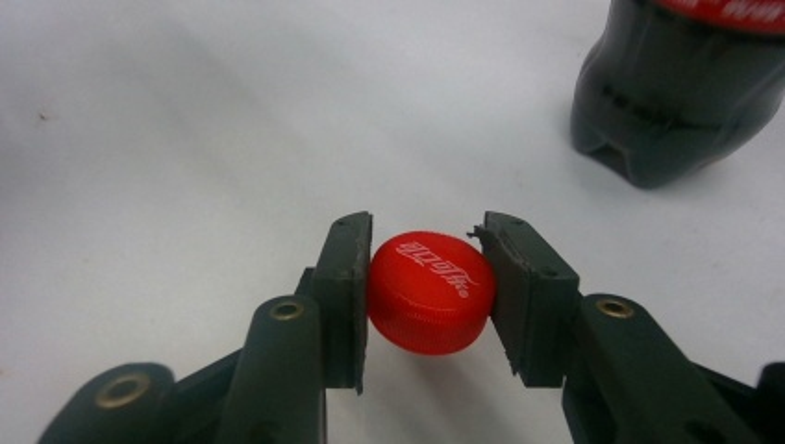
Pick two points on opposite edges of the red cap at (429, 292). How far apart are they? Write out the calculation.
Physical size ≈ 2.5 cm
Endpoints: (415, 350), (443, 235)
Size in pixels = √((443 − 415)² + (350 − 235)²) = 118 px
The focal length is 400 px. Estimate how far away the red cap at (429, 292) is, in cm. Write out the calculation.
Depth = focal length × physical size ÷ size in pixels = 400 × 2.5 ÷ 118 = 8.5 cm
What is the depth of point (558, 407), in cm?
11.4
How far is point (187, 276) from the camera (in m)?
0.149
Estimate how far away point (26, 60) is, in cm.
24.3
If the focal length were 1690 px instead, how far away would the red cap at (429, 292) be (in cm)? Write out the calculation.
Depth = focal length × physical size ÷ size in pixels = 1690 × 2.5 ÷ 118 = 35.8 cm
